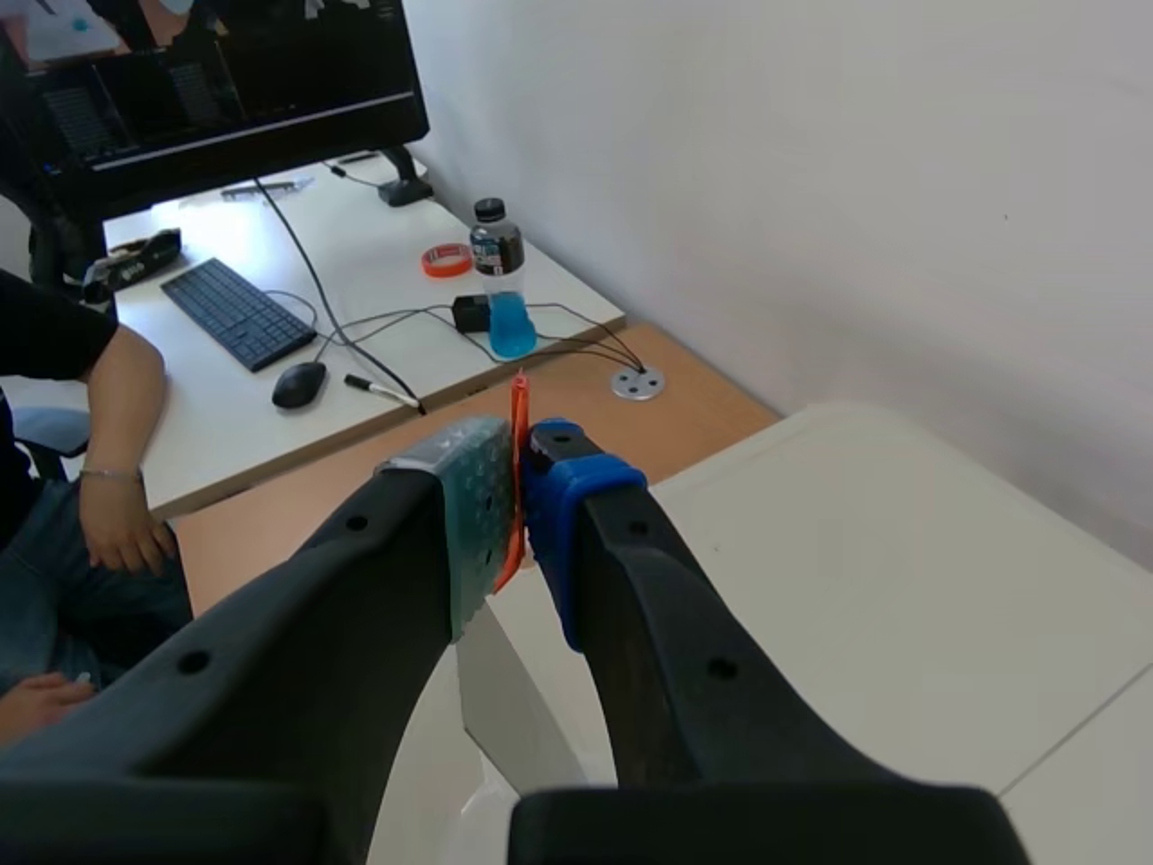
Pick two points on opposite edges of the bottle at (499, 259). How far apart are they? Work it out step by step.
Actual size ≈ 23.0 cm
Opposite edges: (489, 198), (516, 358)
Size in the image = sqrt((516 - 489)^2 + (358 - 198)^2) = 162 px
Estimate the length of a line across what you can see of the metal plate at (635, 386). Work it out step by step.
Actual size ≈ 7.2 cm
Opposite edges: (611, 384), (663, 384)
Size in the image = 663 - 611 = 52 px
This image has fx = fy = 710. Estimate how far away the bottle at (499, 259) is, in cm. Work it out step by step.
Distance from the camera = focal length * actual size / size in the image = 710 * 23.0 / 162 = 100.8 cm
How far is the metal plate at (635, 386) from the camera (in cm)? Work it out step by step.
Distance from the camera = focal length * actual size / size in the image = 710 * 7.2 / 52 = 98.3 cm
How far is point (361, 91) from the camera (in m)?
1.201
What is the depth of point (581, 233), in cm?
115.4
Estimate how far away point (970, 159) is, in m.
0.564
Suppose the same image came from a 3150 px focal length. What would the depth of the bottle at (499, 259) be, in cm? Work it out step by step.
Distance from the camera = focal length * actual size / size in the image = 3150 * 23.0 / 162 = 447.2 cm
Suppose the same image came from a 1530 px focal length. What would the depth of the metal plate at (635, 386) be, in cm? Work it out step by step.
Distance from the camera = focal length * actual size / size in the image = 1530 * 7.2 / 52 = 211.8 cm
